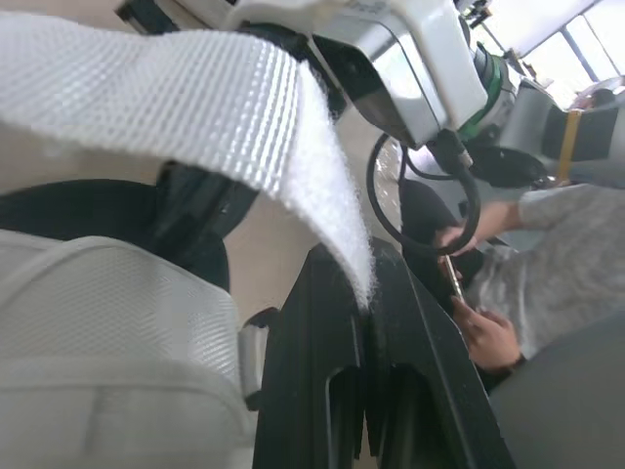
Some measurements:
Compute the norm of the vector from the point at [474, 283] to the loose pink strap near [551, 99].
There isn't a loose pink strap in this view.

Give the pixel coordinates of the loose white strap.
[196, 108]

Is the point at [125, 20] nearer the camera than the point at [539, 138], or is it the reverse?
Closer: the point at [125, 20]

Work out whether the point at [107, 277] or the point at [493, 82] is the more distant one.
The point at [493, 82] is the farther one.

